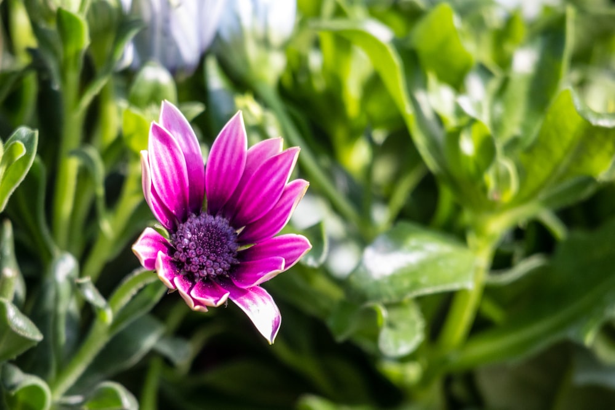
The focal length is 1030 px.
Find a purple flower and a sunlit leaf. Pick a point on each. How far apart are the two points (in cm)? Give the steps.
Purple flower: pixel (226, 219), depth ≈ 20.0 cm
Sunlit leaf: pixel (412, 265), depth ≈ 23.4 cm
Gap across the image ≈ 4.1 cm
Depth gap = 23.4 - 20.0 = 3.4 cm
Straight-line distance = √(gap across the image² + depth gap²) = √(4.1² + 3.4²) = 5.3 cm
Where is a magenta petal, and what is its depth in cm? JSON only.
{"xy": [188, 150], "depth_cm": 19.3}
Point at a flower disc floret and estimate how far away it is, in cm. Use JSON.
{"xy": [205, 246], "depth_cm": 19.3}
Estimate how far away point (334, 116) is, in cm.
27.6
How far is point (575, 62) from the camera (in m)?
0.311
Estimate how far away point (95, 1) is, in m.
0.224
